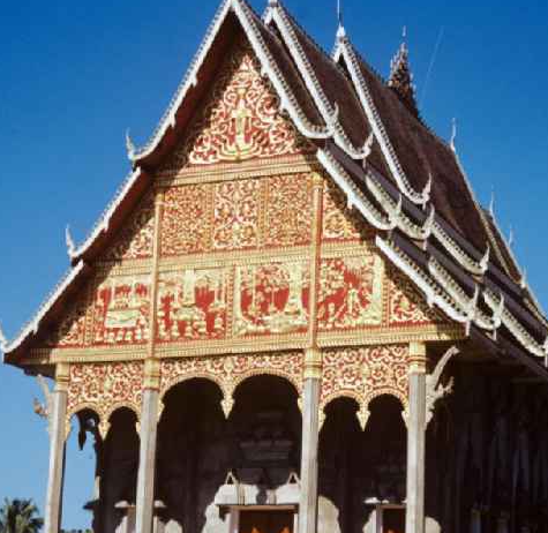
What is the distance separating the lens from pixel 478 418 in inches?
1168

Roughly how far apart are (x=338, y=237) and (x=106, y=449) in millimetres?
8281

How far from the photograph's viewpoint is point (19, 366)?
31.1 m

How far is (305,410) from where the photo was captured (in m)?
27.3

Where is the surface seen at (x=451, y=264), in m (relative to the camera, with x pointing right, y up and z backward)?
(4.04, 0.04, -31.04)

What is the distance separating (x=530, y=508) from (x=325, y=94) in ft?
35.7

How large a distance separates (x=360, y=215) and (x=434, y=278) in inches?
90.2

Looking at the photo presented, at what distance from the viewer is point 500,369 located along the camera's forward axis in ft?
98.3

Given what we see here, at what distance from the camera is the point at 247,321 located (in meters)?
28.7

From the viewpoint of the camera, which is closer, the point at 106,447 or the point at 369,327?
the point at 369,327

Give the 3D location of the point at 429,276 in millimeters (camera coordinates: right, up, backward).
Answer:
(3076, -192, -26941)

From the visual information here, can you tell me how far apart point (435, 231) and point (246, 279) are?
4704 millimetres

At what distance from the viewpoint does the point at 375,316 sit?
2724 centimetres

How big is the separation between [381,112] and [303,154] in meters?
6.77

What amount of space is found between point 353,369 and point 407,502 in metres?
2.94

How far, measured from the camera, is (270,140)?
29.8 metres

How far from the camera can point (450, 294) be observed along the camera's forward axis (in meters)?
26.3

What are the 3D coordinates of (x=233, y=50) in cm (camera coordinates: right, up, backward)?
(-90, 485, -3094)

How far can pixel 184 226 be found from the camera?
30.2 meters
